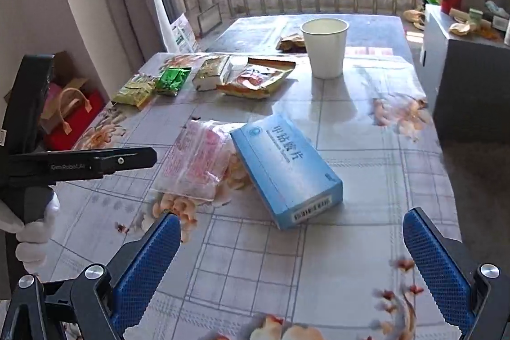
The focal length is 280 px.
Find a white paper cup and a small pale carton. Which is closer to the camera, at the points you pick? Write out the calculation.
White paper cup: pixel (324, 36), depth ~ 37.1 cm
Small pale carton: pixel (297, 184), depth ~ 24.8 cm
Depths: 24.8 < 37.1
Closer: small pale carton
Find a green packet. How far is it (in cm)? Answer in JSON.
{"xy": [172, 80], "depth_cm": 44.9}
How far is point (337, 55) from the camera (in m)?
0.401
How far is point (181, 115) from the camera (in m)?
0.403
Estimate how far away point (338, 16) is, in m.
0.767
